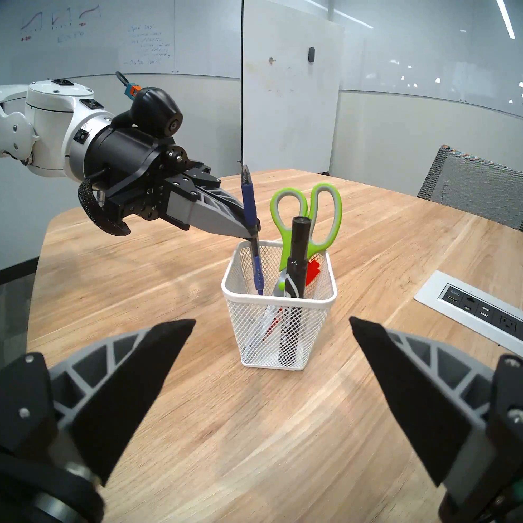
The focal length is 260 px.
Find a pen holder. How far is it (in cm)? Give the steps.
Pixel: (275, 329)
Opposite edges: (226, 300), (329, 309)
Size in pixels = sqrt((329 - 226)^2 + (309 - 300)^2) = 103 px
Actual size: about 8.4 cm
Distance from the camera = focal length * actual size / size in pixels = 260 * 8.4 / 103 = 21.2 cm
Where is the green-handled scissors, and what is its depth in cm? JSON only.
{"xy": [322, 188], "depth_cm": 26.7}
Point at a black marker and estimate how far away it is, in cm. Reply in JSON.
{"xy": [296, 264], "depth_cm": 21.1}
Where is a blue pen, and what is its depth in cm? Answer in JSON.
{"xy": [247, 188], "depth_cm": 21.9}
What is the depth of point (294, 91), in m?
2.168
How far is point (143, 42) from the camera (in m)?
1.449
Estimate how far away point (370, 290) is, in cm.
39.1
